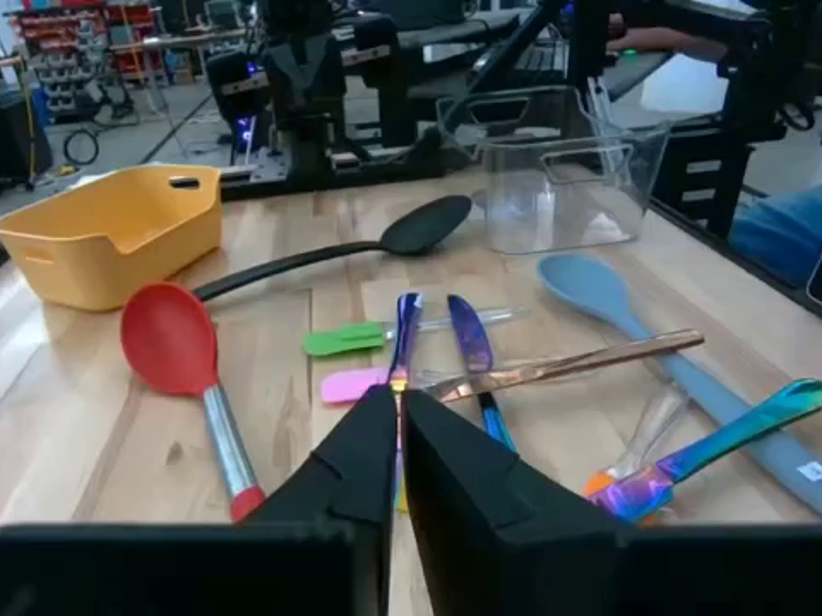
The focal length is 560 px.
### What distance lies between the red spatula at 160,365 and the tips of the gripper?
27.2 cm

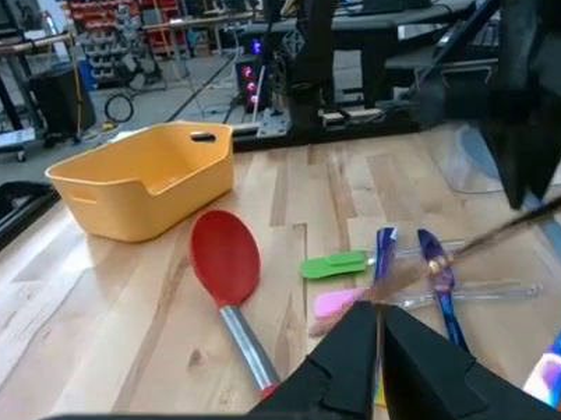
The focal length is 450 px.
### What distance lies between the red spatula at 223,251 and the tips of the gripper?
28.7 cm

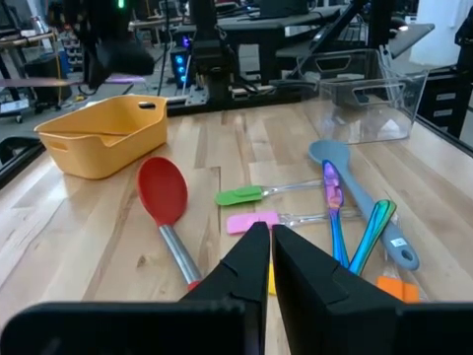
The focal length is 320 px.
### What distance lies between the small green spatula at 249,193 and the tips of the gripper?
27.2 cm

